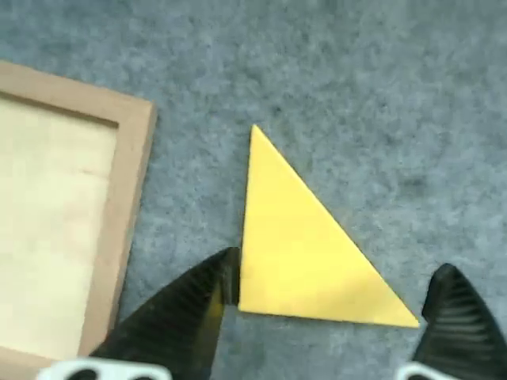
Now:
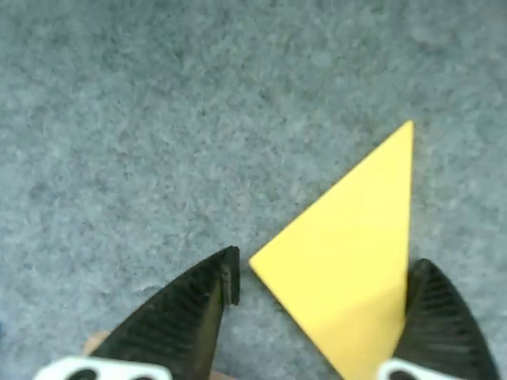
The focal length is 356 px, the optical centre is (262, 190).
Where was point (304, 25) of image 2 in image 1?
out of view
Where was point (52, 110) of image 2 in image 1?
out of view
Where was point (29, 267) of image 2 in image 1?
out of view
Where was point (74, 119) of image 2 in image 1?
out of view
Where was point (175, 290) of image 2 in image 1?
on the gripper
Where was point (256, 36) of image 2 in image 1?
out of view
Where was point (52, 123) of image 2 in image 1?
out of view
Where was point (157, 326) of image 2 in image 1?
on the gripper
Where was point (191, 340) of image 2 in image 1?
on the gripper
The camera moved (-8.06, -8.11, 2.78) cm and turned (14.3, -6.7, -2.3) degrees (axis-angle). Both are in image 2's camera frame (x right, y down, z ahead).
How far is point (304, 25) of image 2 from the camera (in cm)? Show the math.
In image 1: out of view, so can't triangulate
Depth by eye ≈ 13.0 cm
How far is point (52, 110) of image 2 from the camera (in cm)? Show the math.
In image 1: out of view, so can't triangulate
Depth by eye ≈ 13.9 cm
